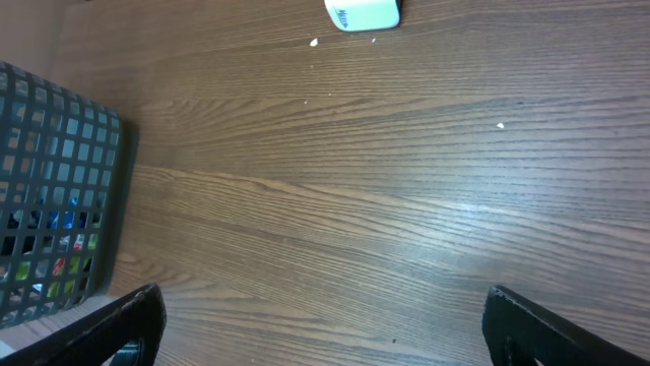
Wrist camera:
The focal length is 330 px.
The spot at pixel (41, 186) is 146mm above the table.
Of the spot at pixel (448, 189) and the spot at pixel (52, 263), the spot at pixel (448, 189) is lower.
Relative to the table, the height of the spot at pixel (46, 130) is 156mm.
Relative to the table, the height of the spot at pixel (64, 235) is 99mm.
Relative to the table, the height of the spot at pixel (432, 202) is 0mm.
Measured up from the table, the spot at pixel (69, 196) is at 106mm.
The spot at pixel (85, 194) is 83mm above the table.
